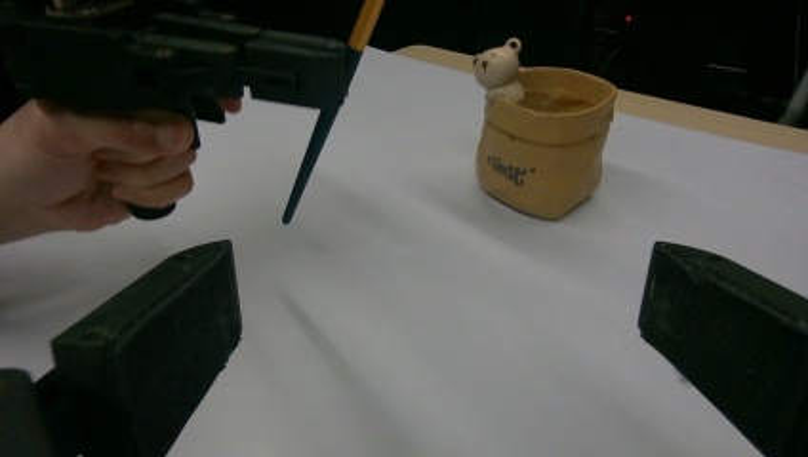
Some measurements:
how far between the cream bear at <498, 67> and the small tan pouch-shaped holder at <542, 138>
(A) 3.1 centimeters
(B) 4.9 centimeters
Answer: (B) 4.9 centimeters
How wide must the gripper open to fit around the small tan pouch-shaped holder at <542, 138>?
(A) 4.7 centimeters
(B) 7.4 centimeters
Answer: (B) 7.4 centimeters
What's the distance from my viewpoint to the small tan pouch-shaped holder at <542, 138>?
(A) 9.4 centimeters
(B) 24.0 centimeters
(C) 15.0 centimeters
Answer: (B) 24.0 centimeters
